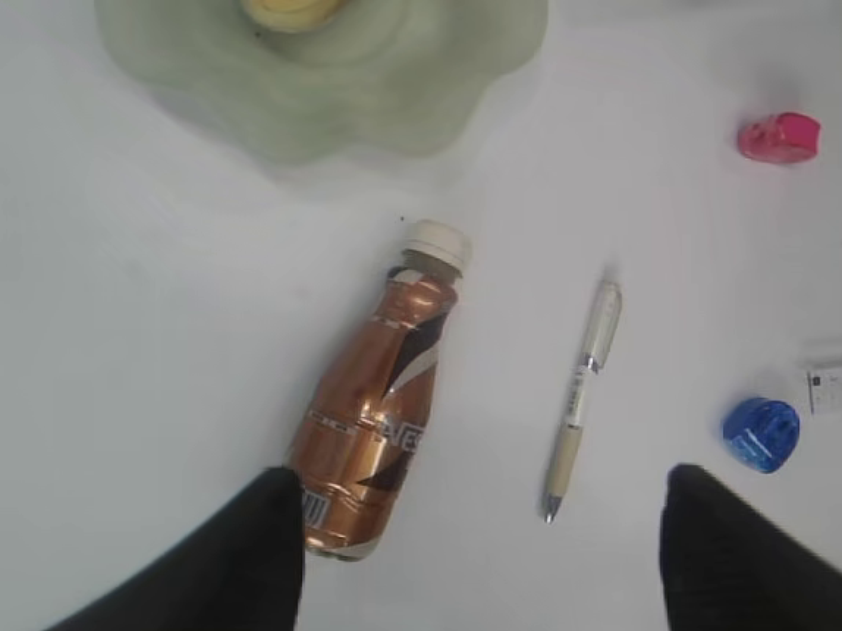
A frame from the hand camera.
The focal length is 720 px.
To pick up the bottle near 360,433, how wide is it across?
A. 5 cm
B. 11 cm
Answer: A
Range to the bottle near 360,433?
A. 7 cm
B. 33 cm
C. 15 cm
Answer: B
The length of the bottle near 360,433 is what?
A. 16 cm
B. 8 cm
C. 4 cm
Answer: A
